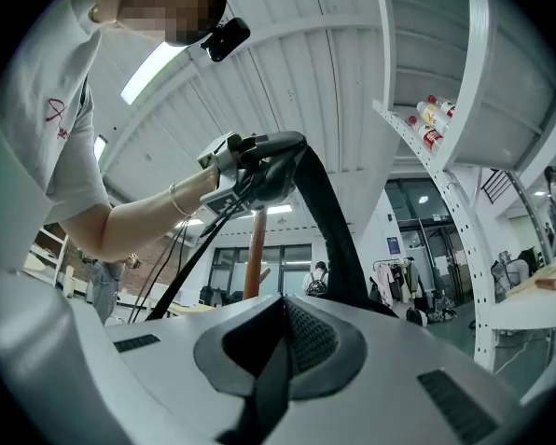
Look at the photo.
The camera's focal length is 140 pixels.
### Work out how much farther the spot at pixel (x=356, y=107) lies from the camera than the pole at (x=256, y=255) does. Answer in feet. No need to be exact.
Roughly 3 feet farther from the camera.

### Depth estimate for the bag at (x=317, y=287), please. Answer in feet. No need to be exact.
6 feet, roughly.

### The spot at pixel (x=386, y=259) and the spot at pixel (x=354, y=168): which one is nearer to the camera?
The spot at pixel (x=354, y=168) is the nearer one.

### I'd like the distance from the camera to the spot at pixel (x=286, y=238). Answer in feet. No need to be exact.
About 13 feet from the camera.

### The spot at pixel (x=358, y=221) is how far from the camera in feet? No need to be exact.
Looks like 10 feet.

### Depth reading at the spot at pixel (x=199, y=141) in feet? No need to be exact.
6 feet.

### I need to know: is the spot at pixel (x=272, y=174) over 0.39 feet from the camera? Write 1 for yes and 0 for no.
1

